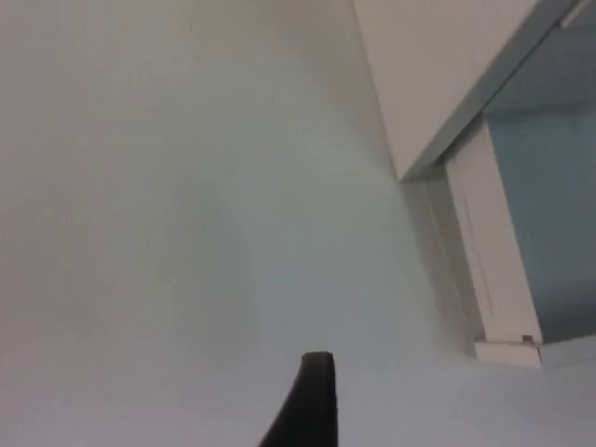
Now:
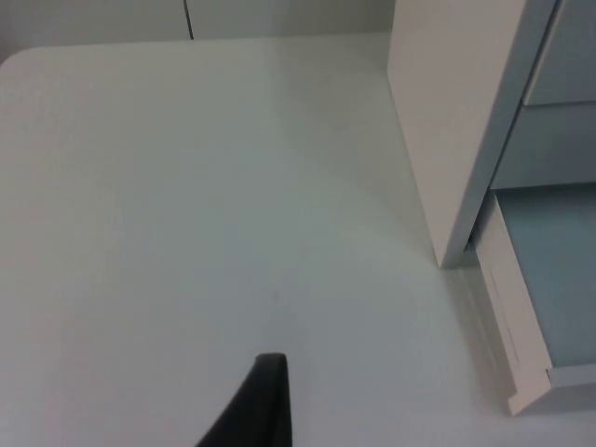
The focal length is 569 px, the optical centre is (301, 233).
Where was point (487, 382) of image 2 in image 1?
[451, 322]
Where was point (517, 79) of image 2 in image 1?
out of view
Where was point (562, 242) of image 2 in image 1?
[540, 144]
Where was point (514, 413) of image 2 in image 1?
[481, 359]
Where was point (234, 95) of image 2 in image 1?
out of view
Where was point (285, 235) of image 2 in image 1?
[207, 143]
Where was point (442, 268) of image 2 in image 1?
[402, 182]
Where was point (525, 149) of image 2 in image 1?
[541, 69]
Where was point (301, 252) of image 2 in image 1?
[230, 168]
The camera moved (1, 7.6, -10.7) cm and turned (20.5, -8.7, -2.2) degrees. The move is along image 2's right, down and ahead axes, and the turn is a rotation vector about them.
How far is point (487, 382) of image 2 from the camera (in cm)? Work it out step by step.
Match in image 1: (451, 322)
Lens distortion: small
Corrected for the turn = (451, 322) rotated by (-20.5, 8.7, 2.2) degrees = (569, 576)
Disparity in y = 576 - 382 = 194 px
Pixels from centre = 576 - 233 = 343 px
Depth = (focal length * move down - pixels from centre * move ahead) / disparity = (569 * 7.6 - 343 * (-10.7)) / 194 = (4324.4 - (-3670.1)) / 194 = 7994.5 / 194 = 41.2 cm
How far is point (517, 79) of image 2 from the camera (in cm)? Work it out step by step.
Match in image 1: out of view, so can't triangulate
Depth by eye: about 31.0 cm
